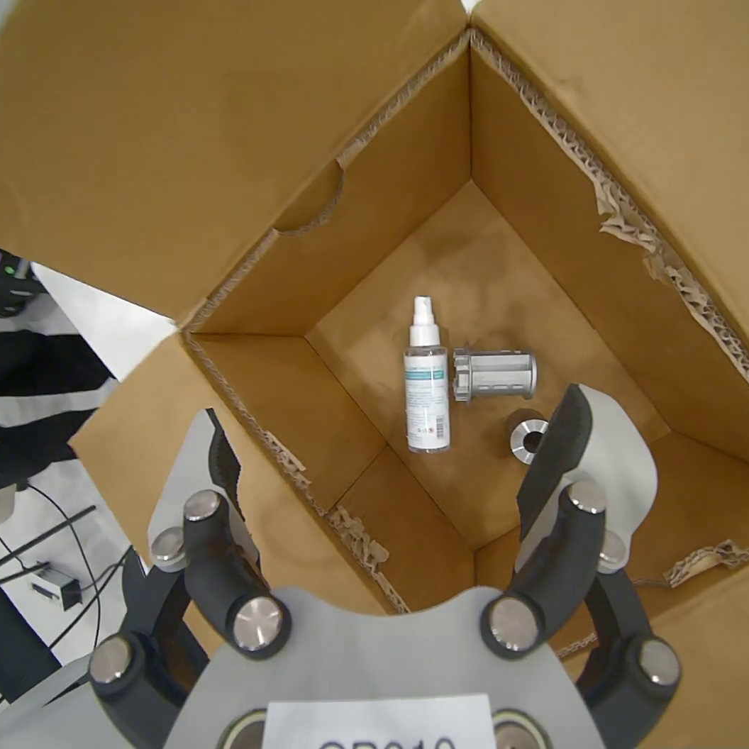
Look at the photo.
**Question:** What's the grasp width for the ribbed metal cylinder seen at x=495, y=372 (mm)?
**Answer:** 37

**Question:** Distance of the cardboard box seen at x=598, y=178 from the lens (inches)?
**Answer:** 6.1

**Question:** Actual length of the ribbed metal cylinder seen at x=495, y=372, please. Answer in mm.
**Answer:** 68

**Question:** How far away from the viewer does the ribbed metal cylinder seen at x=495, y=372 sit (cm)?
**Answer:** 28.2

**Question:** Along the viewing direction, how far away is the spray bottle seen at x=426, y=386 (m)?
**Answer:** 0.298

